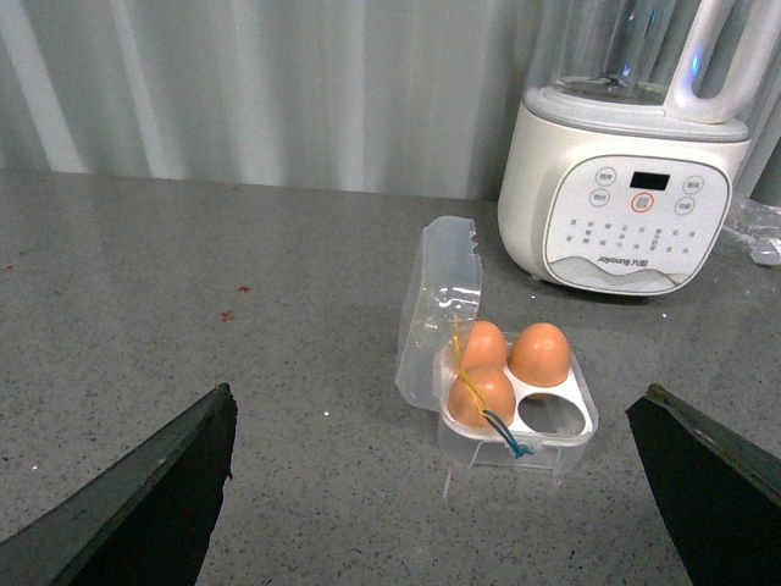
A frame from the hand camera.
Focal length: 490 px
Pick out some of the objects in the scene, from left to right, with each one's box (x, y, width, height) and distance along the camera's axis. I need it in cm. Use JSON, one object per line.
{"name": "white curtain", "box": [0, 0, 781, 199], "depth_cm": 64.8}
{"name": "clear plastic egg carton", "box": [395, 216, 203, 260], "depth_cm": 31.6}
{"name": "brown egg", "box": [448, 365, 68, 62], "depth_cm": 29.4}
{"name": "brown egg", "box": [461, 321, 47, 49], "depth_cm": 33.1}
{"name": "brown egg", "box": [509, 322, 62, 66], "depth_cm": 32.5}
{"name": "clear plastic bag", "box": [714, 198, 67, 69], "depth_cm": 61.5}

